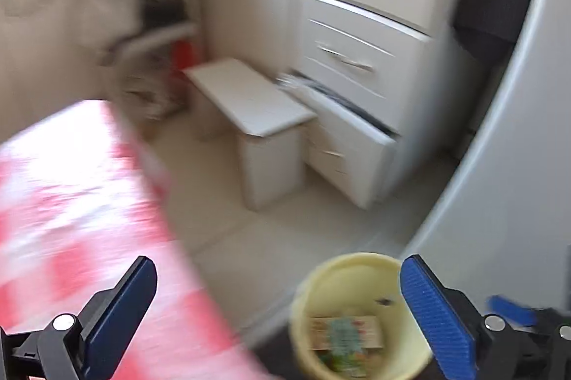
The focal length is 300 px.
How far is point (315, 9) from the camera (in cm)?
58.2
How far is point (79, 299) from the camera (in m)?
0.215
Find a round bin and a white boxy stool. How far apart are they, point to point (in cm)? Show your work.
Round bin: at (354, 281), depth ~ 46.9 cm
White boxy stool: at (228, 93), depth ~ 75.4 cm
Offset across the image ~ 46.1 cm
Depth offset = 75.4 - 46.9 = 28.5 cm
Total distance = sqrt(offset across the image**2 + depth offset**2) = sqrt(46.1**2 + 28.5**2) = 54.2 cm
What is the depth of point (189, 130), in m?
1.054
